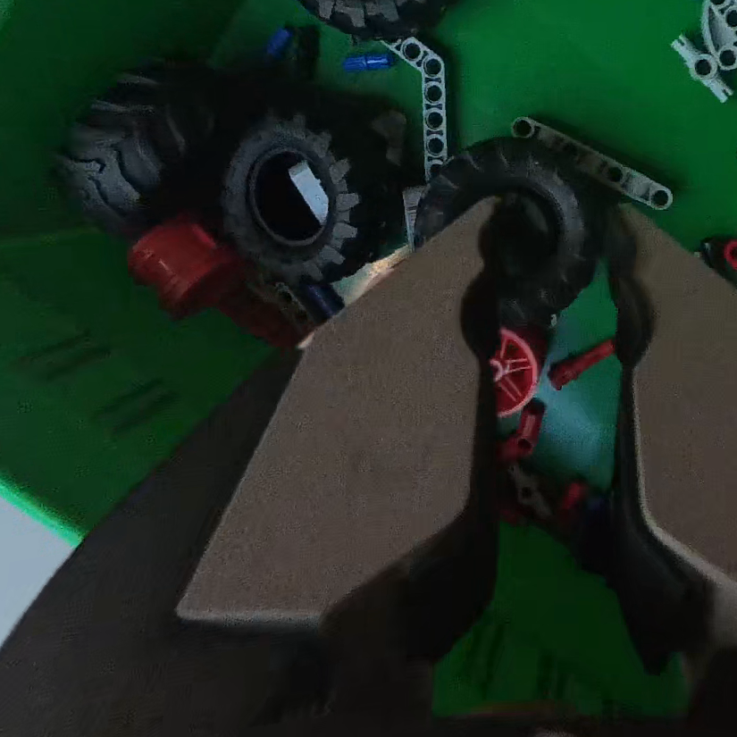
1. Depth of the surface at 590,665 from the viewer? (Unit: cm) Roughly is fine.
22 cm
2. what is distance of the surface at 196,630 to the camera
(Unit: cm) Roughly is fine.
7 cm
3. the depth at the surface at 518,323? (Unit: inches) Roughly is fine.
8 in
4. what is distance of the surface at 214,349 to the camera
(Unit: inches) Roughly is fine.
10 in
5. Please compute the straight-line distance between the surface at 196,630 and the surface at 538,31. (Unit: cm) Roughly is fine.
20 cm
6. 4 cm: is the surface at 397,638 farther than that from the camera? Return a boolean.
True
